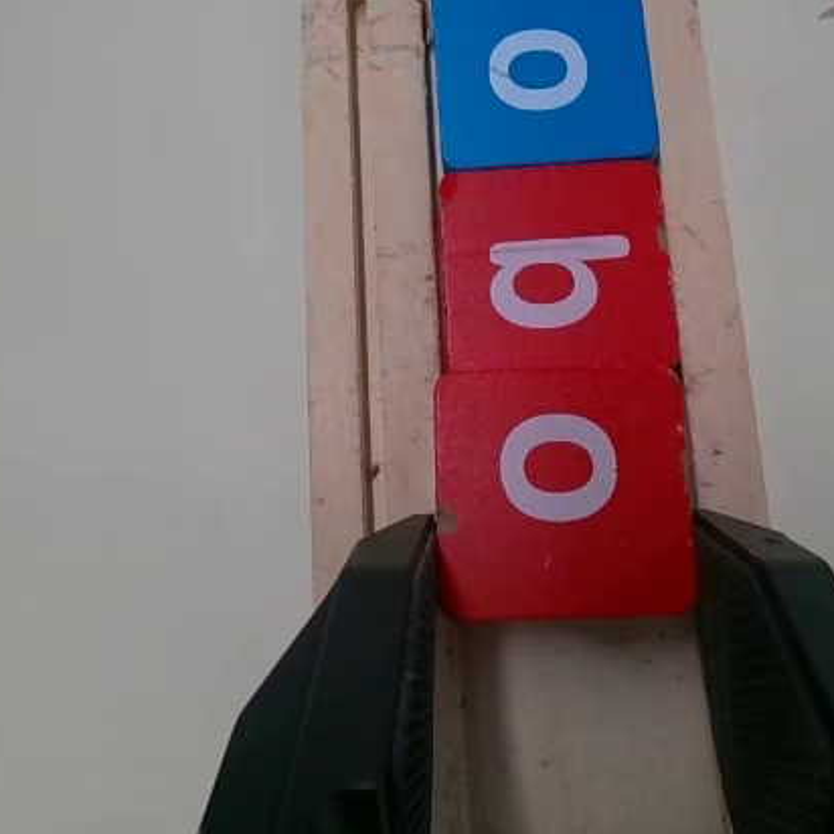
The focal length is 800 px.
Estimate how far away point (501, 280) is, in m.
0.10
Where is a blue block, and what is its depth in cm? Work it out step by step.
Pixel: (541, 61)
Endpoints: (438, 77), (648, 63)
Size in pixels = √((648 - 438)² + (77 - 63)²) = 210 px
Physical size ≈ 2.9 cm
Distance from the camera = focal length × physical size / size in pixels = 800 × 2.9 / 210 = 11.0 cm
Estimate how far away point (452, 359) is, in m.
0.10
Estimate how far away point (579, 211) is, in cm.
10.4
